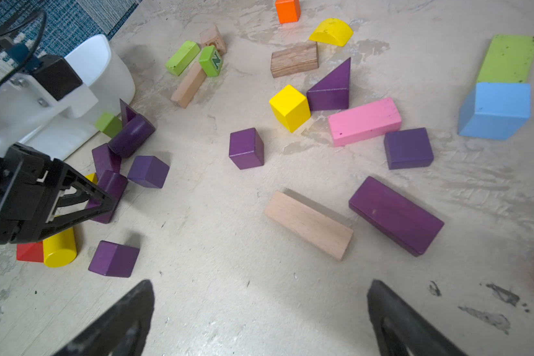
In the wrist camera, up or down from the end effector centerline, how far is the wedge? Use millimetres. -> up by 61 mm
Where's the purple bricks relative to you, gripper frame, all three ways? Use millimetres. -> left by 17 mm, up by 9 mm, forward by 147 mm
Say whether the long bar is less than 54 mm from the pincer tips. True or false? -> false
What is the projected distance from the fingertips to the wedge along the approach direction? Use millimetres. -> 170 mm
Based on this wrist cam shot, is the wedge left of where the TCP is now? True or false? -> false
